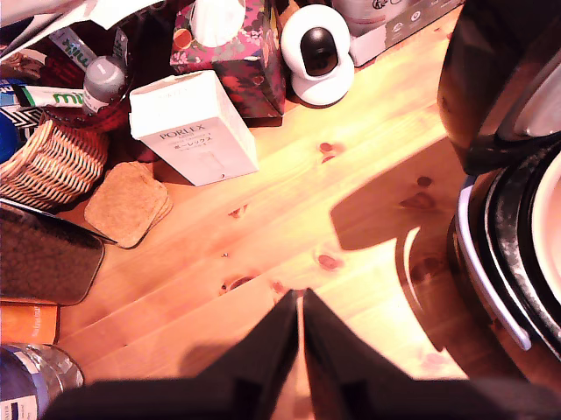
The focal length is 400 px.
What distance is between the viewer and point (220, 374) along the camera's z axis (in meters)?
0.08

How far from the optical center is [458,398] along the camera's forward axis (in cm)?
5.3

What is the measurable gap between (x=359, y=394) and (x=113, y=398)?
35 millimetres

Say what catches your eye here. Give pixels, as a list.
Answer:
- wooden table (289, 220)

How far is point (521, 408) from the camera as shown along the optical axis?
51 millimetres

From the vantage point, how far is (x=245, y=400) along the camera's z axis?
0.06 metres

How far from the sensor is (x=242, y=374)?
0.265 feet

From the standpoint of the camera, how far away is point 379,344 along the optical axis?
0.29 metres

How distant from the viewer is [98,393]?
5.7 centimetres

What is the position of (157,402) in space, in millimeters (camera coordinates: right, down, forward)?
(-17, 26, 54)

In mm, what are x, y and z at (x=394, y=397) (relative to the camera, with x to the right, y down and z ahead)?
(15, 25, 54)

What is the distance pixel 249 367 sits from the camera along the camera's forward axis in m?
0.08
